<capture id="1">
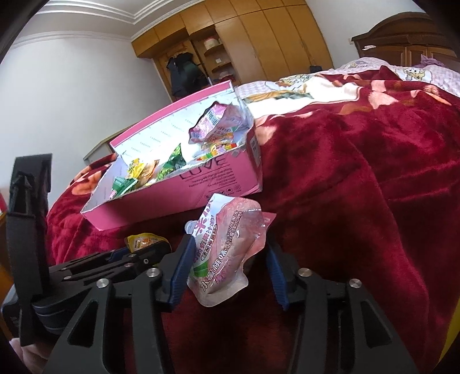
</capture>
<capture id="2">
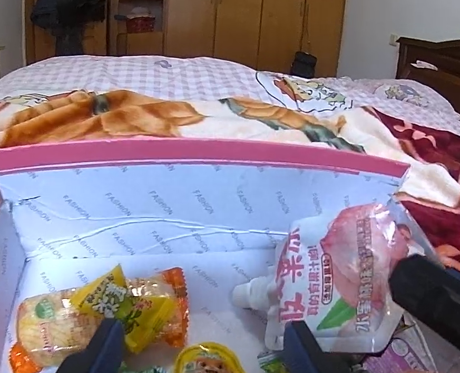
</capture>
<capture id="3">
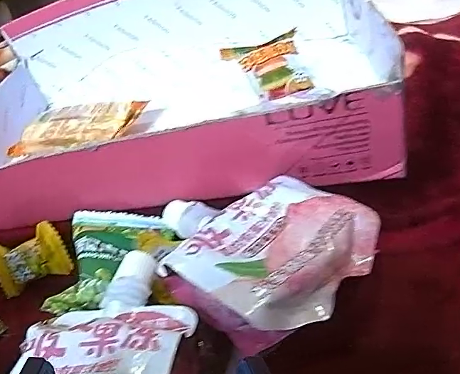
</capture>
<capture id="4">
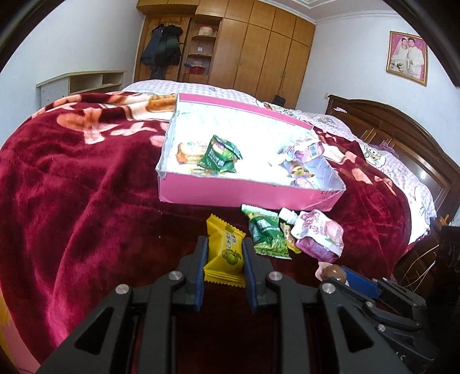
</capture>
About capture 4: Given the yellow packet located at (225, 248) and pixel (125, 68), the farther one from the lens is pixel (125, 68).
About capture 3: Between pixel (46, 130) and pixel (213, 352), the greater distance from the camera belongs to pixel (46, 130).
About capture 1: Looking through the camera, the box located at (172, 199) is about 17 centimetres away.
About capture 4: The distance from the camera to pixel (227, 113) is 29 centimetres.
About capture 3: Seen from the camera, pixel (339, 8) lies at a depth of 30 centimetres.
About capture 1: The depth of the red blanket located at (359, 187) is 10 centimetres.
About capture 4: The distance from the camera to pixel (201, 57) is 235 centimetres.
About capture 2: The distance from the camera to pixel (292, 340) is 10 centimetres.
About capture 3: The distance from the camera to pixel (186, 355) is 14 centimetres.
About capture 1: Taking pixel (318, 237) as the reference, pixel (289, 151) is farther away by 9 centimetres.
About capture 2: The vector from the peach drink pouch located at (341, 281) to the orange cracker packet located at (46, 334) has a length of 15 centimetres.
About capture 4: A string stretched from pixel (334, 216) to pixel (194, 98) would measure 32 centimetres.
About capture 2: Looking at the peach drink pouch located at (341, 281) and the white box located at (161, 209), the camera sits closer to the peach drink pouch.
